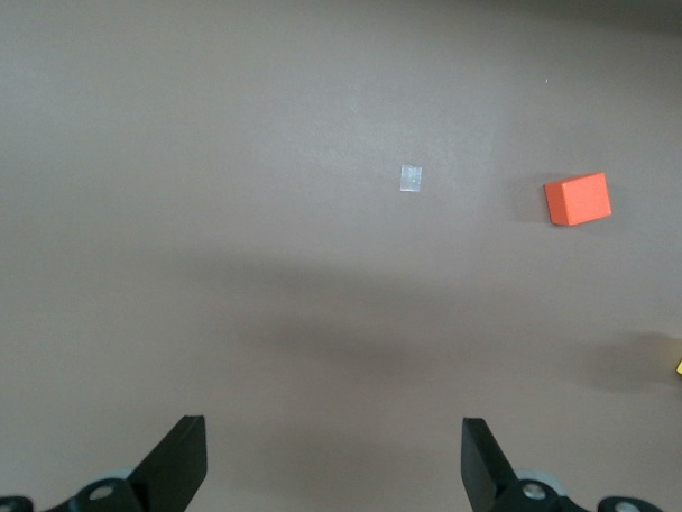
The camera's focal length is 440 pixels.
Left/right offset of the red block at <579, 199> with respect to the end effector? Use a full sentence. Measured sideways from the fingers, the position of the red block at <579, 199> is 252 millimeters to the right.
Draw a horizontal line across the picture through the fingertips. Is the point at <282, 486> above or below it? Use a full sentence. In the picture, the point at <282, 486> is below the fingertips.
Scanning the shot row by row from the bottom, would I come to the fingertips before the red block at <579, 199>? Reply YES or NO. YES.
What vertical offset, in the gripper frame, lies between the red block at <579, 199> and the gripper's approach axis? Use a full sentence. In the eye-in-hand camera, the up/down gap between the gripper's aim and the red block at <579, 199> is 105 millimeters up.
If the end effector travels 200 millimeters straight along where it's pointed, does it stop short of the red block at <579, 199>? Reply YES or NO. YES
